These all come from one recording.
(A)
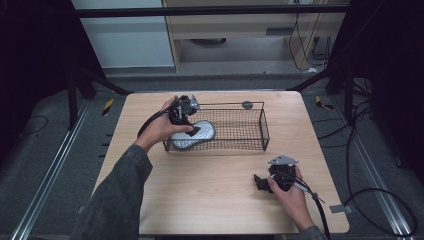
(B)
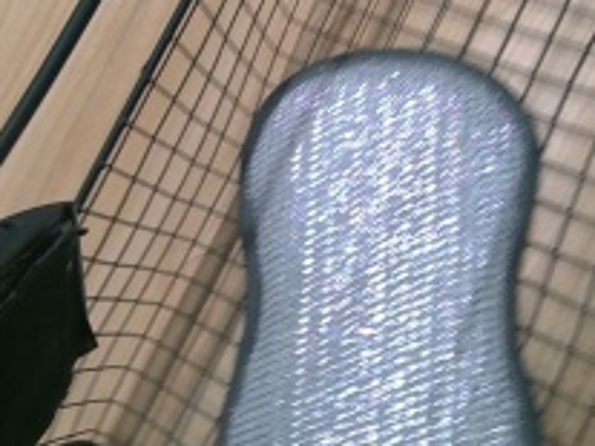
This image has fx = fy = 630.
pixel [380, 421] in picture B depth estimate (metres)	0.19
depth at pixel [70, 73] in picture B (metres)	0.28
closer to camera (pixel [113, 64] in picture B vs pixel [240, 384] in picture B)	pixel [240, 384] in picture B
